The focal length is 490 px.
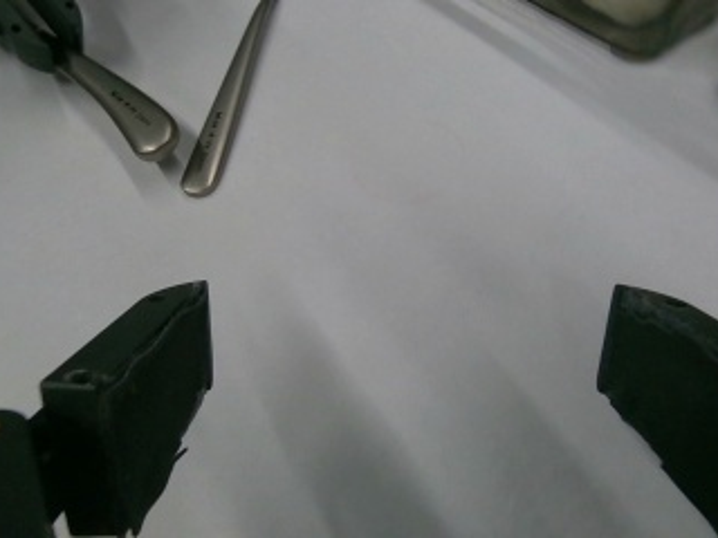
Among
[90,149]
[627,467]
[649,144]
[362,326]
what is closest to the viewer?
[627,467]

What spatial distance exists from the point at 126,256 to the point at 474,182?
0.382 ft

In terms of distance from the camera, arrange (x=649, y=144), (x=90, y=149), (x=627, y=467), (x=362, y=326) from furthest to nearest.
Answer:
(x=90, y=149) > (x=649, y=144) > (x=362, y=326) > (x=627, y=467)

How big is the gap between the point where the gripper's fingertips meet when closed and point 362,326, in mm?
27

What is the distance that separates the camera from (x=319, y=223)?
0.516ft

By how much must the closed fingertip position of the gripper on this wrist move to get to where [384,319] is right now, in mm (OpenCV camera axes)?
(-1, 8, 24)

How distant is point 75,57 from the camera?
0.640ft

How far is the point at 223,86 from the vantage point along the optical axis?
0.635ft

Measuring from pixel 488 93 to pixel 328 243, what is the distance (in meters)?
0.086

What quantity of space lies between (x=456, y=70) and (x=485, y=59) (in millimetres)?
13

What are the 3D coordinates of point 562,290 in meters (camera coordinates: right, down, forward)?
(0.056, 0.006, 0.135)

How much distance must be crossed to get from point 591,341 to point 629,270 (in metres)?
0.026

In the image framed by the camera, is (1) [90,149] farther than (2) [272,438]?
Yes

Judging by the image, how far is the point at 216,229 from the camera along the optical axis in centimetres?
16.1

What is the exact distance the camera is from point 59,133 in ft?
0.648

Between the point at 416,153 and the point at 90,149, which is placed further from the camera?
the point at 90,149

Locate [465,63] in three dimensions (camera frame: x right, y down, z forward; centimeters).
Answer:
(4.2, -8.0, 19.1)

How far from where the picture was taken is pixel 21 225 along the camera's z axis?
173 millimetres

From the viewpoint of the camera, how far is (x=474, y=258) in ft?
0.472

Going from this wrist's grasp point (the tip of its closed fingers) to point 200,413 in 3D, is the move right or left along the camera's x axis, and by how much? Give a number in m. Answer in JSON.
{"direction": "left", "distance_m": 0.050}

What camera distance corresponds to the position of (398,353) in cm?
13.1

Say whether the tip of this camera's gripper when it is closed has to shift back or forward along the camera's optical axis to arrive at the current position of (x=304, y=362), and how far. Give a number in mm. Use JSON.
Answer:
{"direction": "forward", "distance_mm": 20}

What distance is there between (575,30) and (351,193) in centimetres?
11.7

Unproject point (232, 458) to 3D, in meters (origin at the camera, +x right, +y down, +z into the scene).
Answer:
(-0.032, 0.047, 0.121)

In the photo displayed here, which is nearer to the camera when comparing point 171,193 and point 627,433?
point 627,433

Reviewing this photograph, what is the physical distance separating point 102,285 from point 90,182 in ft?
0.161

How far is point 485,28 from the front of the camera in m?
0.201
